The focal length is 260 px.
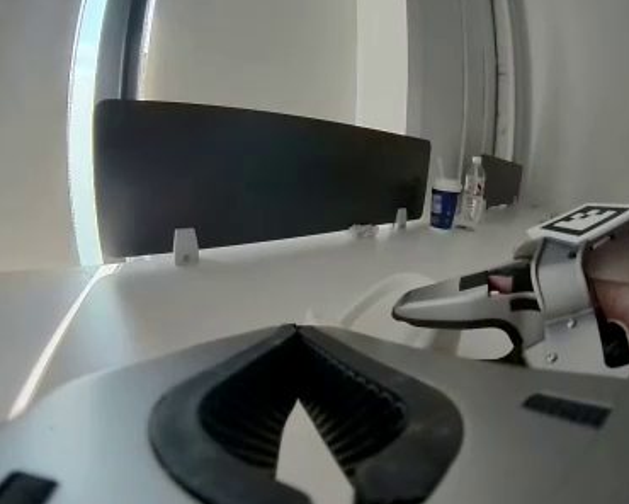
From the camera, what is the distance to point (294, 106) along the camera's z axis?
2.184 feet

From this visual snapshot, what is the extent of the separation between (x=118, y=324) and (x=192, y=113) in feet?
0.969

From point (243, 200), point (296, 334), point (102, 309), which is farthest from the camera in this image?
point (243, 200)

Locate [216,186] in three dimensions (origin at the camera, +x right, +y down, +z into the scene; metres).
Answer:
(-0.155, -0.101, 0.375)

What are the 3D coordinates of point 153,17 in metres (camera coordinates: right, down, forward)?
(-0.368, -0.525, 0.367)

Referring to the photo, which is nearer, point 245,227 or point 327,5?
point 245,227

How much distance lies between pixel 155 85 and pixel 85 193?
29.0 centimetres

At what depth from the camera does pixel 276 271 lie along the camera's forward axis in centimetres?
40.4

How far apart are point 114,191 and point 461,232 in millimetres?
830

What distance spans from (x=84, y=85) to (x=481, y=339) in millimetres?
850

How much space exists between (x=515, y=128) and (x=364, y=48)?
1200 mm

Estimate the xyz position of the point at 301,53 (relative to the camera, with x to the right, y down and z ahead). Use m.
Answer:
(-0.030, -0.583, 0.616)

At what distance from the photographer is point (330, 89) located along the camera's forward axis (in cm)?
71.7

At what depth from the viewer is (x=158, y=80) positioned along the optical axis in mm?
439

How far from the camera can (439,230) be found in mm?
705

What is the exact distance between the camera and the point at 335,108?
0.752m

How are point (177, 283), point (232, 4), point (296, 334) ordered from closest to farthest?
point (296, 334)
point (177, 283)
point (232, 4)

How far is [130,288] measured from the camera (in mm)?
297

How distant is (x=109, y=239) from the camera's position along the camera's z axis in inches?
12.19

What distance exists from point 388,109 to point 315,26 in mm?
357

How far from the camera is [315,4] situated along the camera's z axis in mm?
574

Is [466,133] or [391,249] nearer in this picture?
[391,249]

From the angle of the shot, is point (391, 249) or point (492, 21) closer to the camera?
point (391, 249)
